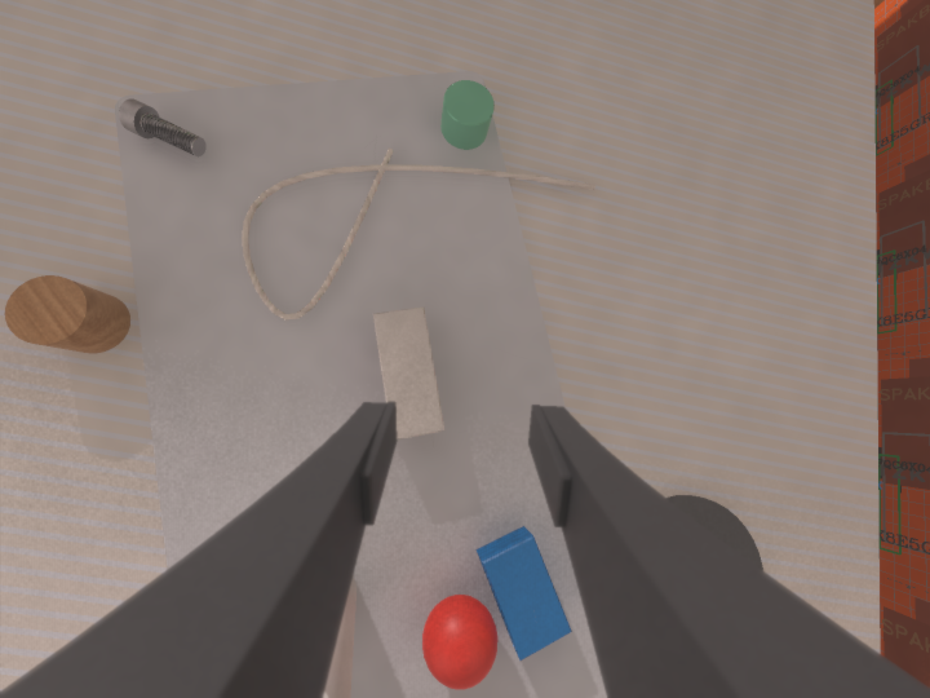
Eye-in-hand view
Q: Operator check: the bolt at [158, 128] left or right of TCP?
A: left
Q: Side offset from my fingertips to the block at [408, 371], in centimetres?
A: 2.9 left
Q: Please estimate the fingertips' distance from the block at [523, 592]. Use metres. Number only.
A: 0.153
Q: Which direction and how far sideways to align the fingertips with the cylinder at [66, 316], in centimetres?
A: 19.8 left
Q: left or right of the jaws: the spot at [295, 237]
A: left
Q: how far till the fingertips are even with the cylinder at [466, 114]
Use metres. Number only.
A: 0.182
